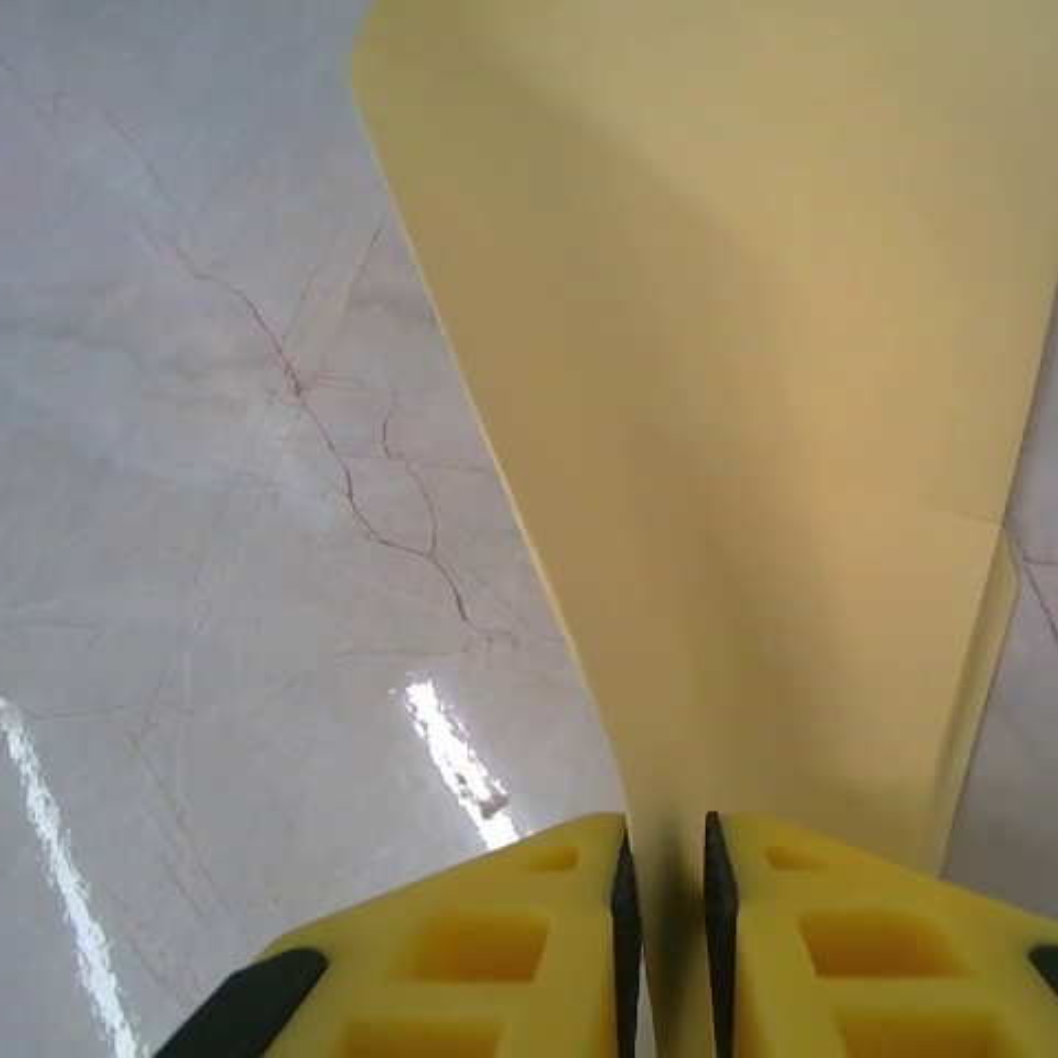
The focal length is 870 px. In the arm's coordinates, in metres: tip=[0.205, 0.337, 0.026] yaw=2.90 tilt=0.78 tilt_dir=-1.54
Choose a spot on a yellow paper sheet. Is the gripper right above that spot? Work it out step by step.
Yellow paper sheet: pixel (741, 243)
Where the gripper would land: (702, 849)
Gap right in the picture ≈ 0.008 m
Gap up in the picture ≈ 0.082 m
Picture right, in the arm's axes = (cos(yaw), sin(yaw)) = (cos(2.90), sin(2.90)) = (-0.971, 0.239)
Picture up, in the arm's axes = (-sin(yaw), cos(yaw)) = (-0.239, -0.971)
Move = gap right * picture right + gap up * picture up = 0.008 * (-0.971, 0.239) + 0.082 * (-0.239, -0.971) = (-0.027, -0.078) m
Target = tip + move = (0.205, 0.337) + (-0.027, -0.078) = (0.178, 0.259) m
Length of the move = sqrt((-0.027)^2 + (-0.078)^2) = 0.083 m
Lined up (within 0.02 m)? 0.083 >= 0.02, so no
